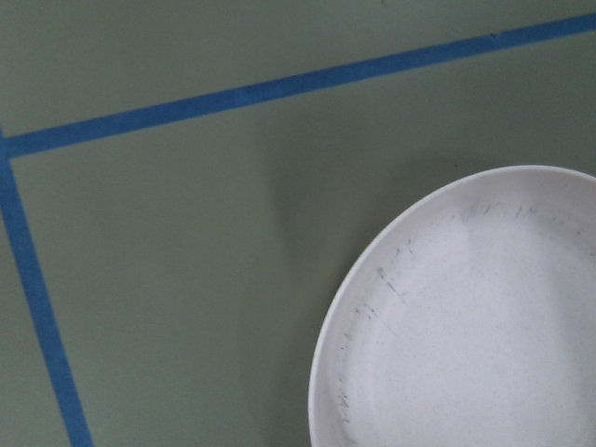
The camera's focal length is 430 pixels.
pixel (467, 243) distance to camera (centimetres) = 24
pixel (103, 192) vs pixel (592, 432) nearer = pixel (103, 192)
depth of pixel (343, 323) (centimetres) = 22
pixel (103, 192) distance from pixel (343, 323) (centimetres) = 14
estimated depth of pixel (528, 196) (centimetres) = 23
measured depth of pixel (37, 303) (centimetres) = 21
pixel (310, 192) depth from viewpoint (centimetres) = 23
